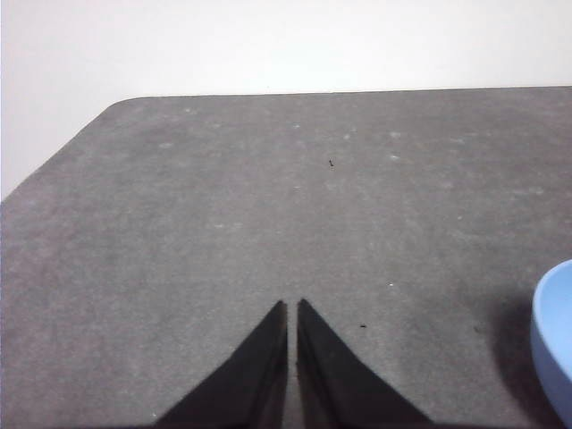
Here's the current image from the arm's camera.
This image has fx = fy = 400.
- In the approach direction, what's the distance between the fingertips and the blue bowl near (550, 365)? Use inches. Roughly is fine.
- 2 inches
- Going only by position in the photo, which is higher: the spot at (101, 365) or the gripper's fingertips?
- the gripper's fingertips
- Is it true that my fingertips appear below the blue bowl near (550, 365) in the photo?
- no
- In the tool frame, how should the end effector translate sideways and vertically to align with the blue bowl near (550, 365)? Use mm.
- right: 118 millimeters, down: 60 millimeters
